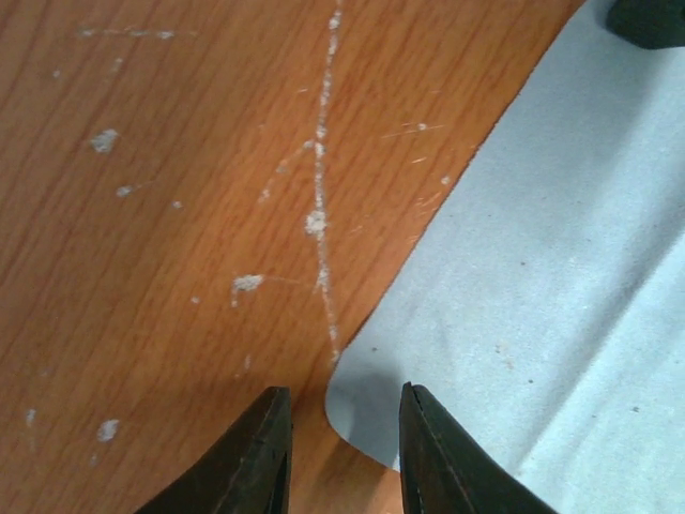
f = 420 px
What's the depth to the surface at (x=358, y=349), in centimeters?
About 10.0 cm
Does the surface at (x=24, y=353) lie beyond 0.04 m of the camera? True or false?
True
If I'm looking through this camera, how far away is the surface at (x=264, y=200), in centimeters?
About 9.8 cm
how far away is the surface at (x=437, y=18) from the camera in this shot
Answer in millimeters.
About 97 mm
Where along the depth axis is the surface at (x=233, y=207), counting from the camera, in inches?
About 3.8 in
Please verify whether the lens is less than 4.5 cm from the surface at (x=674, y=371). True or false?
False
